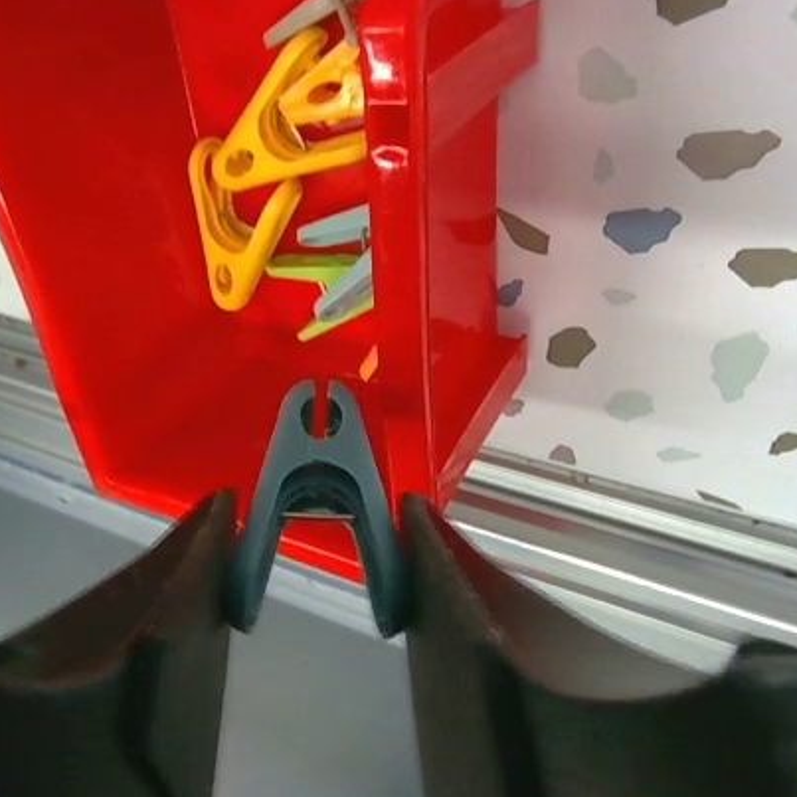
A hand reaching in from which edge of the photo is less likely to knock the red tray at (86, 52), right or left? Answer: right
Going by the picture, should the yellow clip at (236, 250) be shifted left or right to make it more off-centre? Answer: left
